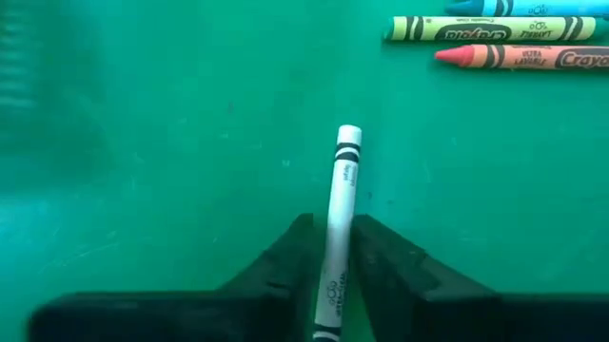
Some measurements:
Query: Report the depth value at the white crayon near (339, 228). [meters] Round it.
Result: 0.09 m
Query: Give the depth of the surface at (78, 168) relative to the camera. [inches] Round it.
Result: 4 in
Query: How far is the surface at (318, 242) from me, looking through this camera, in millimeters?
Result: 90 mm
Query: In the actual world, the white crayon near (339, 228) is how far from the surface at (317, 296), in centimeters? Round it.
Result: 2 cm
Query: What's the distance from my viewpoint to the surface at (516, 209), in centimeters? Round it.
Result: 9 cm
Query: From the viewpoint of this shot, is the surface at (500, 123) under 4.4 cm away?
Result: no
